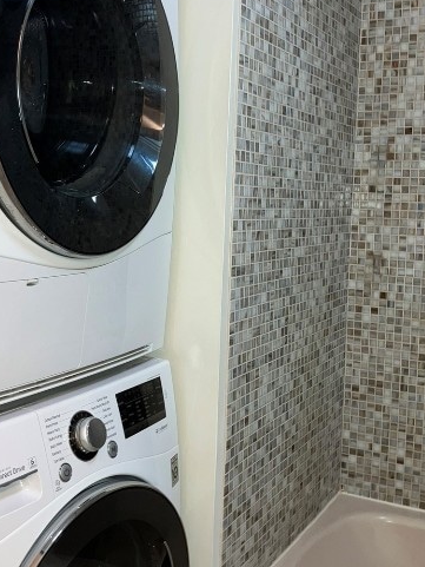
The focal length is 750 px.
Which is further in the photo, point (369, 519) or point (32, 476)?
point (369, 519)

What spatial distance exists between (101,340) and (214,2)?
2.31 ft

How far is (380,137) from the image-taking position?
2.12 meters

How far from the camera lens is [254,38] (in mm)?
1534

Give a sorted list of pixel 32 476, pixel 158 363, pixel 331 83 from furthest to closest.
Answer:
pixel 331 83 > pixel 158 363 > pixel 32 476

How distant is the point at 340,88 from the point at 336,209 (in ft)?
1.08

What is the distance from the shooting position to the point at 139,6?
51.9 inches

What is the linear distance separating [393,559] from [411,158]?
110 cm

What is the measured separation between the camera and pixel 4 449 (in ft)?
3.66

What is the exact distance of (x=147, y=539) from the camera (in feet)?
4.69

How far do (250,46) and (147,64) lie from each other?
28cm

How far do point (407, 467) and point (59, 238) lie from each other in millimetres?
1415

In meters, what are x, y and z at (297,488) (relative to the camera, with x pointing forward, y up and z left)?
(1.94, -0.52, -0.21)

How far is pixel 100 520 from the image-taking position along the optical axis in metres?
1.27

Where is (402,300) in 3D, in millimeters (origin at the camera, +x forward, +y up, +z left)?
(2137, -46, -539)

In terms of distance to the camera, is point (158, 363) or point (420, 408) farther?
point (420, 408)

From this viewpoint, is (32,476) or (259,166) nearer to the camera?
(32,476)

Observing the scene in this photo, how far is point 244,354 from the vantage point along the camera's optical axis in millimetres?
1613

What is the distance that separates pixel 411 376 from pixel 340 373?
0.20 metres

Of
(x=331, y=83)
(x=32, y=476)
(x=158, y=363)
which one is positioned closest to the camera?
(x=32, y=476)

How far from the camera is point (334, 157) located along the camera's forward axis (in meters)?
2.02

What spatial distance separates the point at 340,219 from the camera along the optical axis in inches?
82.9

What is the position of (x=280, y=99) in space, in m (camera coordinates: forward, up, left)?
(1.67, 0.42, -0.16)
